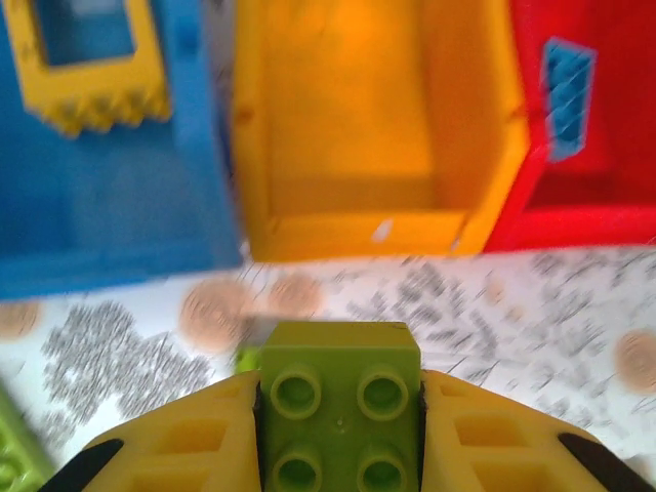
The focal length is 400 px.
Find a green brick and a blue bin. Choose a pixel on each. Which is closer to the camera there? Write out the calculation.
Green brick: pixel (338, 384), depth ~ 7.6 cm
Blue bin: pixel (195, 154), depth ~ 12.1 cm
Compare the depths: 7.6 < 12.1
Closer: green brick
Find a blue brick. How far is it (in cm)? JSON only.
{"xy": [567, 87], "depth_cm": 23.4}
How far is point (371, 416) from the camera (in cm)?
7.3
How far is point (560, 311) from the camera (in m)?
0.24
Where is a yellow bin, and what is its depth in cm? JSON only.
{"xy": [349, 231], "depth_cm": 19.1}
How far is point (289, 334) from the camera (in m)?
0.09
